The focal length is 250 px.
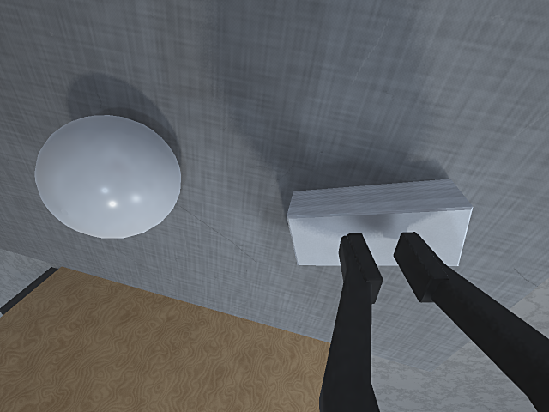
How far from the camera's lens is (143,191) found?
0.119 m

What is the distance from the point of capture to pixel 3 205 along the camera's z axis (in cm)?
23.2

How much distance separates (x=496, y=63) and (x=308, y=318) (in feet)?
0.713

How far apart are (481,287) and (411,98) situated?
144 mm

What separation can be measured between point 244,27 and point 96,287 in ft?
2.378

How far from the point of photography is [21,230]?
0.248m

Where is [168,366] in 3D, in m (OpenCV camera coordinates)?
(-0.218, 0.329, 0.510)

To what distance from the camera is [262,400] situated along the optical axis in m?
0.487

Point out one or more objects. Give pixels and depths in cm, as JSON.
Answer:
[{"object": "block", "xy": [378, 220], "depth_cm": 12.5}, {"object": "ball", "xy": [107, 177], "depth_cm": 10.9}]

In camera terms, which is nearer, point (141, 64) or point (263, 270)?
point (141, 64)

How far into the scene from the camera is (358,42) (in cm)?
11.1

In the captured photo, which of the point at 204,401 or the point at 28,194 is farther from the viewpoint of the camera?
the point at 204,401

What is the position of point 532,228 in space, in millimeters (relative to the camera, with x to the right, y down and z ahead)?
(147, 13, 141)

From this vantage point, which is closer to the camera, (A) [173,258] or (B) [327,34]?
(B) [327,34]

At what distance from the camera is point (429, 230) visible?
122 millimetres

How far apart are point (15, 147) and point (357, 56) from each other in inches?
9.71

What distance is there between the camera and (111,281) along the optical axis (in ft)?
2.103

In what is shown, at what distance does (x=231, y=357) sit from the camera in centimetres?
54.1
